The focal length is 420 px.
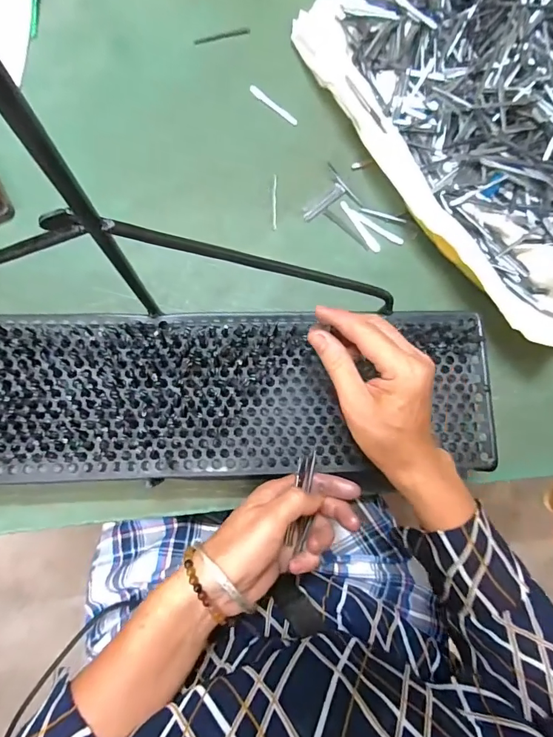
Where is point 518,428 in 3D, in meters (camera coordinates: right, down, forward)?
(0.259, 0.065, 0.450)

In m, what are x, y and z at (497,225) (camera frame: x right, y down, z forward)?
(0.244, -0.158, 0.464)

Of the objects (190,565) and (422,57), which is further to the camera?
(422,57)

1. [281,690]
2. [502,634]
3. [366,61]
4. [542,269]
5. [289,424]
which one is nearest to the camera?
[281,690]

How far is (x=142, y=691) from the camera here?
0.892 feet

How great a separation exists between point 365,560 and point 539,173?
458 mm

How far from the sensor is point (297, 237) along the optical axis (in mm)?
470

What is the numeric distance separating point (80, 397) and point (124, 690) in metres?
0.214

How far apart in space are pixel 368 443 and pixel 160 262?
269mm

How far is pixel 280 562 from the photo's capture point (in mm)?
319

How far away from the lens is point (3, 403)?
34.6 cm

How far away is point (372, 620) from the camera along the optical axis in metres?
0.368

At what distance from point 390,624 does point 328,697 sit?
0.465ft

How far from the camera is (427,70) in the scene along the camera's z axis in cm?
48.7

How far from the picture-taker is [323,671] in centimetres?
27.3

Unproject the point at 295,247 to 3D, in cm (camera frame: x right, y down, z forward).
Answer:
(2.1, -13.5, 46.8)

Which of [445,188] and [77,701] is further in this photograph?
[445,188]

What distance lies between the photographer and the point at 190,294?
1.421 ft

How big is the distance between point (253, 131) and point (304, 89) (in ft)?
0.253

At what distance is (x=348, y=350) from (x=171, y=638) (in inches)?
9.01

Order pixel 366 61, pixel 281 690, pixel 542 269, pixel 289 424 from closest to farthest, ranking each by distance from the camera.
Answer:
pixel 281 690 < pixel 289 424 < pixel 542 269 < pixel 366 61

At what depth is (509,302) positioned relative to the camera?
0.417 metres

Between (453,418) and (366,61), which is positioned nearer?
(453,418)
